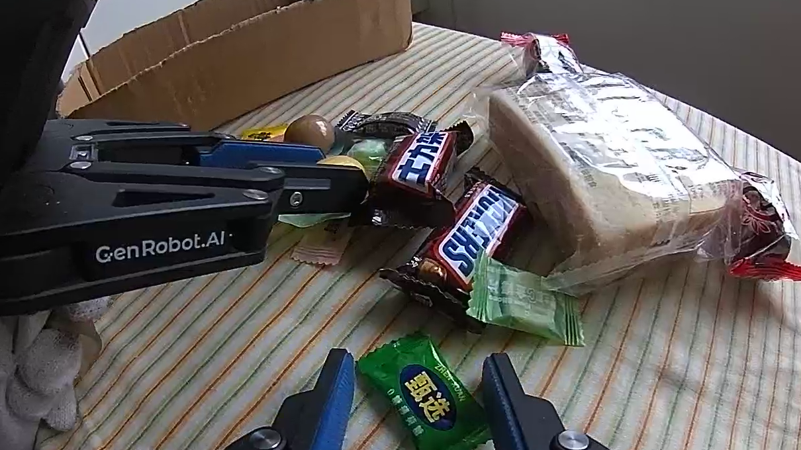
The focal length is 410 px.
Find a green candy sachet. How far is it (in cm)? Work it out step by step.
Position in the image: (445, 421)
Edges: (400, 416), (456, 376)
Span in the image = sqrt((456 - 400)^2 + (416 - 376)^2) = 69 px
Physical span: about 2.1 cm
Depth = focal length * physical span / span in the image = 410 * 2.1 / 69 = 12.5 cm
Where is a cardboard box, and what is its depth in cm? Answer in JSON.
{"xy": [269, 36], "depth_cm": 21.1}
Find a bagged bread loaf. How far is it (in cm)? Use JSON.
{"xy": [622, 182], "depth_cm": 12.7}
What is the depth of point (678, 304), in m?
0.14
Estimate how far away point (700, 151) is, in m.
0.13
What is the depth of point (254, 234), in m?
0.10
